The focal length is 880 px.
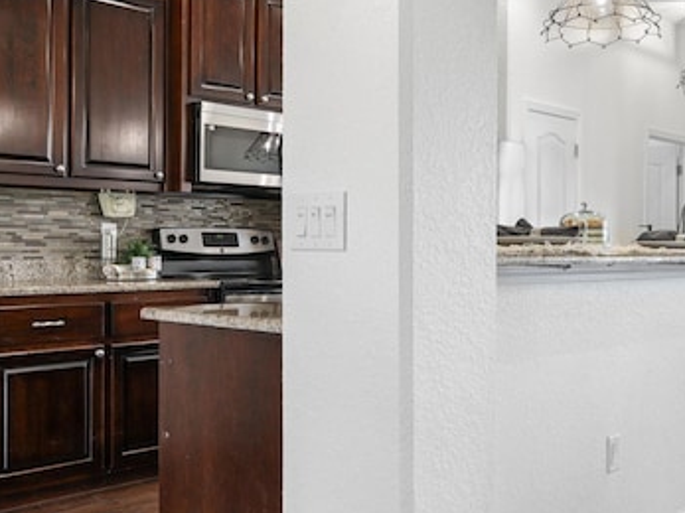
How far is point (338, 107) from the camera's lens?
1.69 meters

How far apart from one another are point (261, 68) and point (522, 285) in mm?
2741

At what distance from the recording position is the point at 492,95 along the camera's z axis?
1742 millimetres

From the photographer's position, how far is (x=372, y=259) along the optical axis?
163 centimetres

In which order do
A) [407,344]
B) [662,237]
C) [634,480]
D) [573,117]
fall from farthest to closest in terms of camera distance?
[573,117]
[662,237]
[634,480]
[407,344]

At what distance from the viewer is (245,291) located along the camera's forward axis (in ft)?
14.7

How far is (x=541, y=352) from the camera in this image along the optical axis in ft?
7.66

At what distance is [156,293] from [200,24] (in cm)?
135

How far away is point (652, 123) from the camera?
7.23 metres

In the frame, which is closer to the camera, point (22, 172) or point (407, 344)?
point (407, 344)

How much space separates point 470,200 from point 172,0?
3.06 meters

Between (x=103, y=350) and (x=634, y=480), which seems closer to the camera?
(x=634, y=480)

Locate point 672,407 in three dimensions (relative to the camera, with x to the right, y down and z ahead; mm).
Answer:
(1089, 501, 2856)

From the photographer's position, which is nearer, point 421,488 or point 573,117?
point 421,488

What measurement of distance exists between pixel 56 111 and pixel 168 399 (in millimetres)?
2120

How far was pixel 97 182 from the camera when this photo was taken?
4143 mm

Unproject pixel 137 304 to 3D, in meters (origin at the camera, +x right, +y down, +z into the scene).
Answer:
(-0.86, 0.20, 3.90)

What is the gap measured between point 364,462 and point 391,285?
0.34 metres

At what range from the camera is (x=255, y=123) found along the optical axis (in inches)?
181

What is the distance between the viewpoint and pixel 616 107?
22.3 ft

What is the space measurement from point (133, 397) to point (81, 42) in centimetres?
158

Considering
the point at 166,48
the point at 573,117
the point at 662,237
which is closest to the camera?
the point at 662,237

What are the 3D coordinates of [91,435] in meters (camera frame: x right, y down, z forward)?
(-1.01, 0.72, 3.78)
